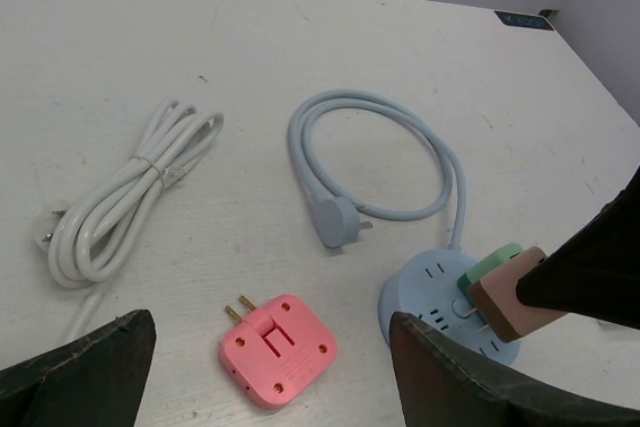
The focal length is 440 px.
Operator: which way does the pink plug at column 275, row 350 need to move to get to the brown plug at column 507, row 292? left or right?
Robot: Right.
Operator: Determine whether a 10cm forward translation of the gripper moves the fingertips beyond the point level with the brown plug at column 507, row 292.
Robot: Yes.
